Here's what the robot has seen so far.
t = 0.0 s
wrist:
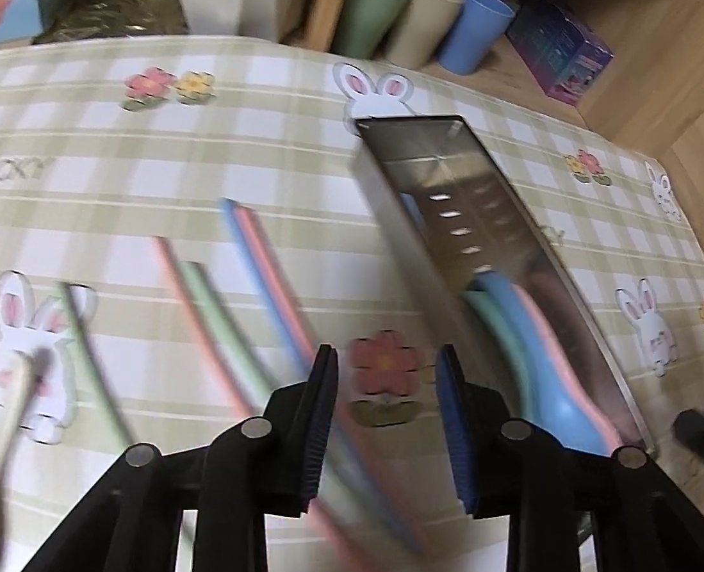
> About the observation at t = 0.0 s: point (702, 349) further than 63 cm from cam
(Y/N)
N
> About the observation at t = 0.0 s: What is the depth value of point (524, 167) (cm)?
33.9 cm
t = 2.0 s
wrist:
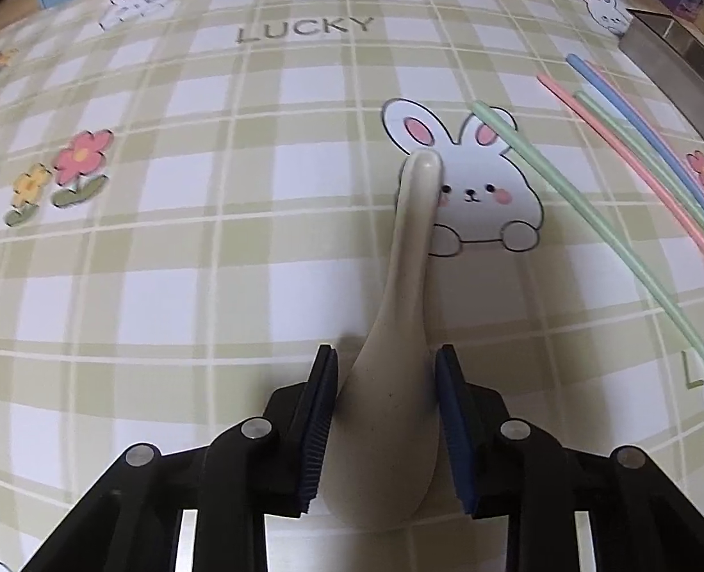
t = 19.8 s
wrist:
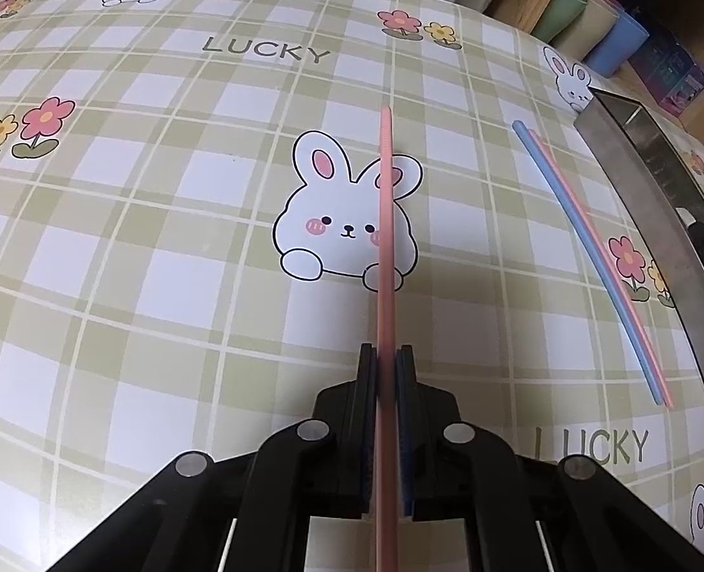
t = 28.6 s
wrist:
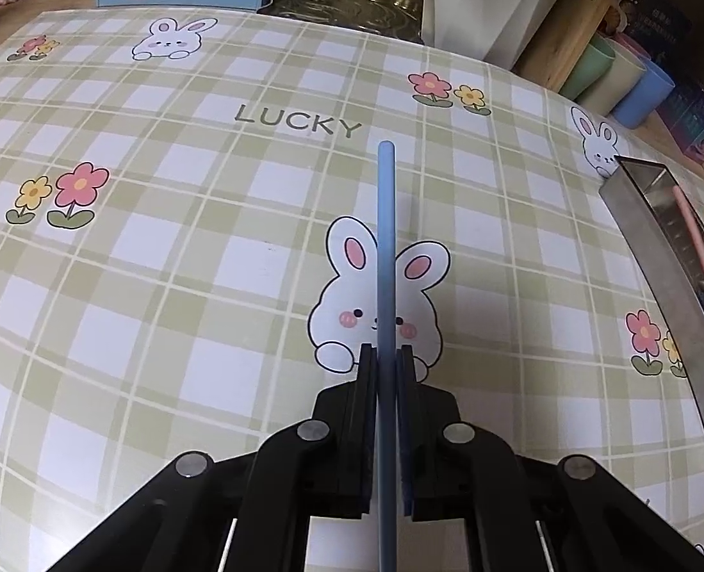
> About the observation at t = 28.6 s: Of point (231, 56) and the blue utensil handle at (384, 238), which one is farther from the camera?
Point (231, 56)
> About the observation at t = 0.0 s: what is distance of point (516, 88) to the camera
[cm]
46.7 cm
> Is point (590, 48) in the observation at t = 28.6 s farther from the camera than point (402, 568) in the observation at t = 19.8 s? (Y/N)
Y
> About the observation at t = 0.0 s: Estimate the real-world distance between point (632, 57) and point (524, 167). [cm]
30.0 cm
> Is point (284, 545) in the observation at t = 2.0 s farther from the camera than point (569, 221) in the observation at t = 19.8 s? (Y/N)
N
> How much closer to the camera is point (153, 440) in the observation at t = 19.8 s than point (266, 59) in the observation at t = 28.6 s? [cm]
17.1 cm
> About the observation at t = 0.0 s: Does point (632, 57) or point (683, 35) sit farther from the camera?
Point (632, 57)
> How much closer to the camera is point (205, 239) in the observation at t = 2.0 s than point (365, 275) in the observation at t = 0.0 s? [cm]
8.1 cm
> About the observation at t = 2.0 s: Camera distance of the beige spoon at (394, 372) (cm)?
12.5 cm
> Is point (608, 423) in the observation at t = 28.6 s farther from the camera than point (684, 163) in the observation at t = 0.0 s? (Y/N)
N
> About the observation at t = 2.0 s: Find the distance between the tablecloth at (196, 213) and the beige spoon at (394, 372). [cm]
10.9 cm
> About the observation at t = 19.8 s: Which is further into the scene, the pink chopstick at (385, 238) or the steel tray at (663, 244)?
The steel tray
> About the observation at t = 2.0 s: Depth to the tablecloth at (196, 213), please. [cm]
16.4 cm
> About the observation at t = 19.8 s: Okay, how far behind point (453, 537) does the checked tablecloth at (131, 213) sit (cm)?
3.0 cm
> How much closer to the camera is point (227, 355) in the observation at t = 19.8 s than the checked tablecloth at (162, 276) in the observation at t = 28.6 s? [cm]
4.0 cm
